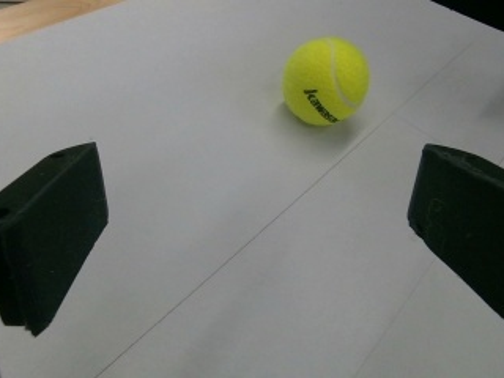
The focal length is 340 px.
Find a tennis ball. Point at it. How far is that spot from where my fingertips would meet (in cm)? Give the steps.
Where the fingertips would meet: at (251, 174), depth: about 10.8 cm
Tennis ball: at (325, 74), depth: about 24.1 cm
Ahead = object depth - fingertip depth = 24.1 - 10.8 = 13.3 cm
Right of the fingertips: about 5.8 cm
Down from the fingertips: about -7.6 cm
Straight-line distance = sqrt(ahead^2 + right^2 + down^2) = sqrt(13.3^2 + 5.8^2 + (-7.6)^2) = 16.4 cm
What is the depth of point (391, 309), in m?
0.202
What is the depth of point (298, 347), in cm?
18.4
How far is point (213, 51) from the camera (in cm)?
33.6
